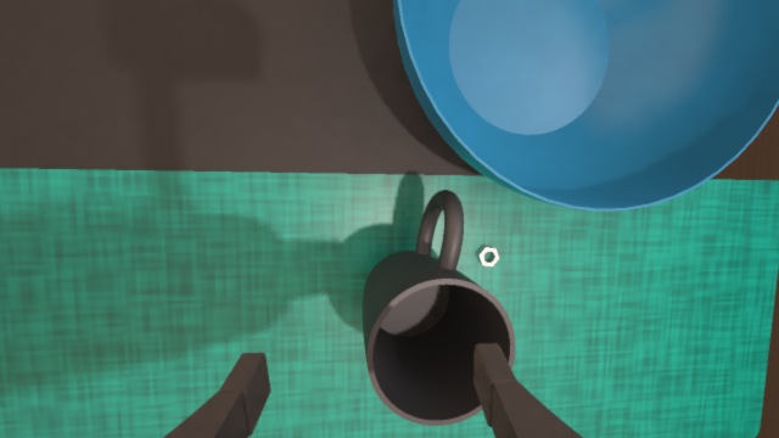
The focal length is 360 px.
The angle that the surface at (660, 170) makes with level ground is 73°.
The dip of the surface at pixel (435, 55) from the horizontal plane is 41°.
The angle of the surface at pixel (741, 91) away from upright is 9°.
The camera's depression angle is 81°.
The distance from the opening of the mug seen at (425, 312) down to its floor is 3 inches.
